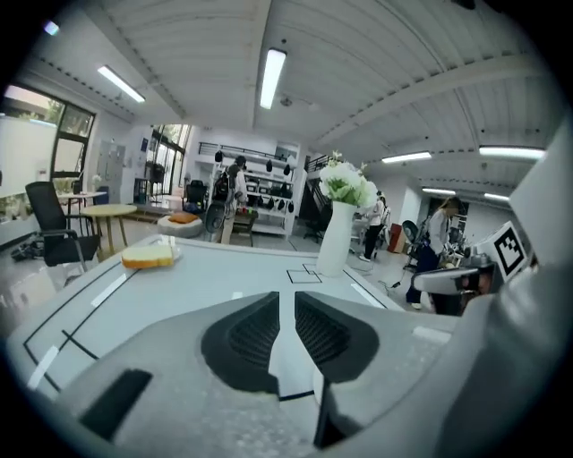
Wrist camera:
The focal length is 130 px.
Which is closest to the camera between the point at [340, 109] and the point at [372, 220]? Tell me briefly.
The point at [340, 109], I think.

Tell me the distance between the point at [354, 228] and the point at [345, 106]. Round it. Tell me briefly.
It's about 260 centimetres.

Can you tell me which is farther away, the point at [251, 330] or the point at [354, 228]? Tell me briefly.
That would be the point at [354, 228].

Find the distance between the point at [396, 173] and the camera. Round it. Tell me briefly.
It's about 394 centimetres away.

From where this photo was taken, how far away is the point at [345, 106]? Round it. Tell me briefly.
The camera is 186 centimetres from the point at [345, 106].

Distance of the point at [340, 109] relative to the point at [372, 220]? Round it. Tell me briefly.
They're about 242 centimetres apart.

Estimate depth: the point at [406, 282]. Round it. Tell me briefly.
Its depth is about 206 centimetres.

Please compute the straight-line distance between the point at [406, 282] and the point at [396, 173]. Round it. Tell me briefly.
~389 centimetres

